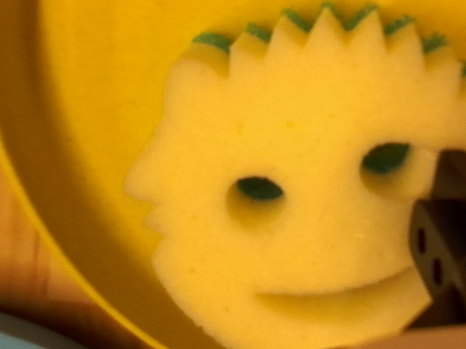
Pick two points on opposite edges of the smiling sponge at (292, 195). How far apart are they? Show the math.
Actual span ≈ 9.8 cm
Endpoints: (218, 341), (382, 22)
Span in the image = √((382 − 218)² + (341 − 22)²) = 359 px
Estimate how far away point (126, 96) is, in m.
0.18
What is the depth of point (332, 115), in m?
0.15
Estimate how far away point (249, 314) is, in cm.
17.4
